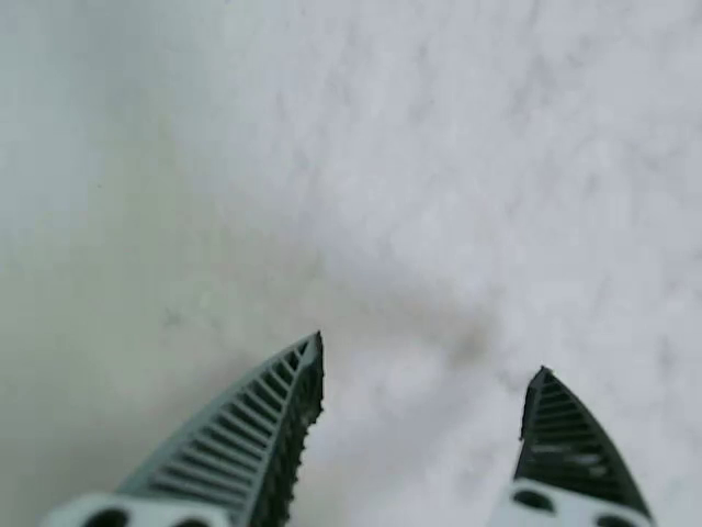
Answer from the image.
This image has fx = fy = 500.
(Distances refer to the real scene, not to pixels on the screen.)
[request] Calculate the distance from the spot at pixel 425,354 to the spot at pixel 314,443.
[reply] 42mm.
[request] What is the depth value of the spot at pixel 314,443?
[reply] 148mm.
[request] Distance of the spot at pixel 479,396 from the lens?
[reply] 140mm.
